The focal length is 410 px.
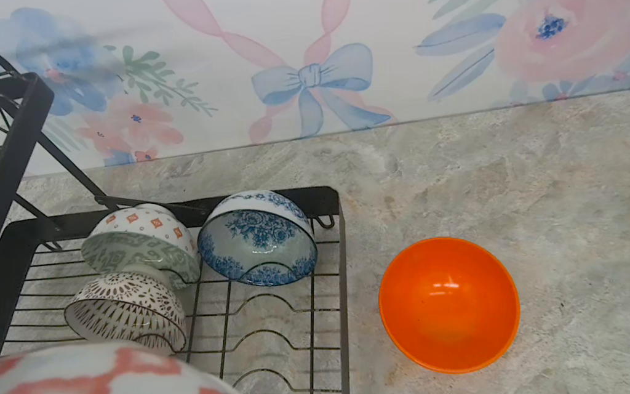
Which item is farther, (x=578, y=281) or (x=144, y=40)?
(x=144, y=40)

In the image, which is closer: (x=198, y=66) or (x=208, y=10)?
(x=208, y=10)

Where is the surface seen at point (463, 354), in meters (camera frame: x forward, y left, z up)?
(0.340, -0.123, -0.125)

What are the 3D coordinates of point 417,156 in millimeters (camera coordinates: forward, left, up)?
(502, -119, 42)

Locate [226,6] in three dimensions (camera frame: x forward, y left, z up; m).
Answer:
(0.435, 0.092, 0.179)

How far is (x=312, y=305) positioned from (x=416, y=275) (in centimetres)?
10.4

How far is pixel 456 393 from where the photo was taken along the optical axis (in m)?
0.361

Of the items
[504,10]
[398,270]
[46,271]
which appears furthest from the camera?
[46,271]

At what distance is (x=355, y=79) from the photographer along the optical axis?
50.4 centimetres

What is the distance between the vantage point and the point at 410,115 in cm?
54.3

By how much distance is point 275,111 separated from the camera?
1.770 ft

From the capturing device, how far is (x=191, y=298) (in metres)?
0.437

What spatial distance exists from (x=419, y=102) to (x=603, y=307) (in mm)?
285

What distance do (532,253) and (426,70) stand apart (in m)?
0.221

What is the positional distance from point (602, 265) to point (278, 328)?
31.6cm

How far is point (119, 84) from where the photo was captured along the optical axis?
509 mm

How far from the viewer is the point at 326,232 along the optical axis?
47.1 centimetres

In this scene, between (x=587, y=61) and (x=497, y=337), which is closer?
(x=497, y=337)

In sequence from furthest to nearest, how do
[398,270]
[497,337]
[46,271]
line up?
[46,271] → [398,270] → [497,337]

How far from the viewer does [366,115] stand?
1.788ft

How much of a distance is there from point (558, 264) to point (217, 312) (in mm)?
343

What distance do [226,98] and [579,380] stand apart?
46.2 cm

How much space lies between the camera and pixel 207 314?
421mm
